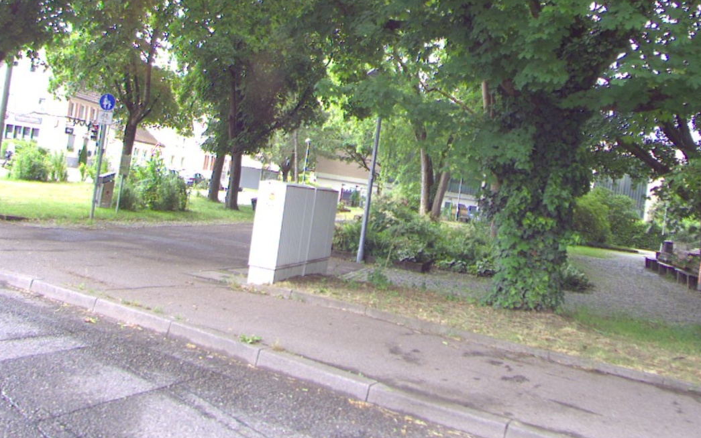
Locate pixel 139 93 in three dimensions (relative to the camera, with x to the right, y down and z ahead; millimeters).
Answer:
(-9882, -5674, 30669)

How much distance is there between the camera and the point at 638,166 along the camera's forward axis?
103ft

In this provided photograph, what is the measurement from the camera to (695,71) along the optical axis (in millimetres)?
5933

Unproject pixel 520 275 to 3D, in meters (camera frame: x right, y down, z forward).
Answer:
(2.25, 0.71, 8.83)

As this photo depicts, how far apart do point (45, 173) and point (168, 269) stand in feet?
78.0

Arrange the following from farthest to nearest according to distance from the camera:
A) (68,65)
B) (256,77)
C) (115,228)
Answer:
1. (68,65)
2. (256,77)
3. (115,228)

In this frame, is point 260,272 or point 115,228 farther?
point 115,228

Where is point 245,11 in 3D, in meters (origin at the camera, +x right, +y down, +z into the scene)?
(-1.85, -3.55, 11.51)

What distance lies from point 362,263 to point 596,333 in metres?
6.84

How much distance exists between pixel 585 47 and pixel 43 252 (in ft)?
25.8

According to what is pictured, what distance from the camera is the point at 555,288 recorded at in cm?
873

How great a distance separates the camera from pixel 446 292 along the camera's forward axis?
11556mm

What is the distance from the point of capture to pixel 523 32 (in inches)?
250

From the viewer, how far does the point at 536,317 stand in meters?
8.60

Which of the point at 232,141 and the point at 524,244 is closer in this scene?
the point at 524,244

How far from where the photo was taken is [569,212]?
28.5 ft

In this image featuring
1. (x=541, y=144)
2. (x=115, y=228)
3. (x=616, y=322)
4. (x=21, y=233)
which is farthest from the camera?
(x=115, y=228)

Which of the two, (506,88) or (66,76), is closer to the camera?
(506,88)

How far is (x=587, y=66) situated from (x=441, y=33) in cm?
195

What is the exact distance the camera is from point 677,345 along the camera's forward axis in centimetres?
849

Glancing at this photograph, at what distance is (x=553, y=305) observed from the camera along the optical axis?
8723mm

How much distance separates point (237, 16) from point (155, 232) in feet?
18.3

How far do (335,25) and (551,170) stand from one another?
3.76 meters
